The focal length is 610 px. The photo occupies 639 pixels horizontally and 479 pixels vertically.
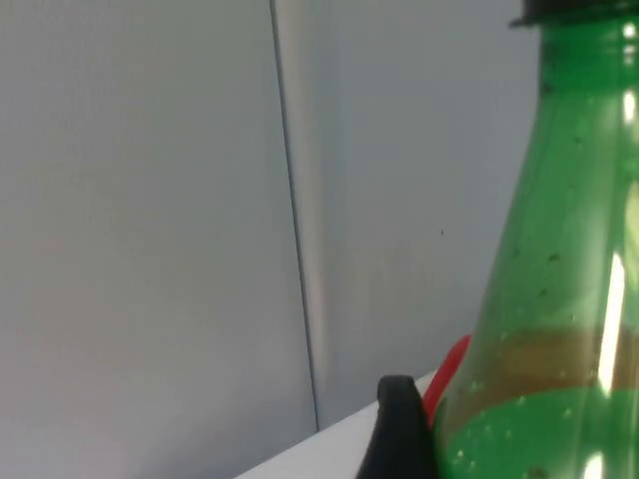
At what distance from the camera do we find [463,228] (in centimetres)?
41.7

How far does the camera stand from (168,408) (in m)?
0.321

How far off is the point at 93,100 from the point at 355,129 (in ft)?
0.458

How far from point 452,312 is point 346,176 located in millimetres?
155

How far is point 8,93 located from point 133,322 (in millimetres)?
115

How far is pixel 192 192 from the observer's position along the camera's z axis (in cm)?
29.0

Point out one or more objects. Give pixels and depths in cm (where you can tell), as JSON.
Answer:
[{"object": "bottle", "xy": [559, 300]}, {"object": "grey wall", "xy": [151, 200], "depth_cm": 27.9}]

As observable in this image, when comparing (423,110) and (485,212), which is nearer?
(423,110)

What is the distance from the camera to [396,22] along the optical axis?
32.9 centimetres

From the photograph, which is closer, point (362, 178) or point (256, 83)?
point (256, 83)

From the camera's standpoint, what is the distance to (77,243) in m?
0.266

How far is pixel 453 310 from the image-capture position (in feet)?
1.452

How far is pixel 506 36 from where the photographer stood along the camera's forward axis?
0.381 m

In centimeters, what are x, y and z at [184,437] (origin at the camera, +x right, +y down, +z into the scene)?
(-7.5, 10.1, 33.2)

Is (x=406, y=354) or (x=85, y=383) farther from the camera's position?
(x=406, y=354)

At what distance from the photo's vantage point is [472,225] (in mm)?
422

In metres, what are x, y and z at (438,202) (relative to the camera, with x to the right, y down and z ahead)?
(0.074, -0.031, 0.394)

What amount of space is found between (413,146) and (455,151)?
37 mm
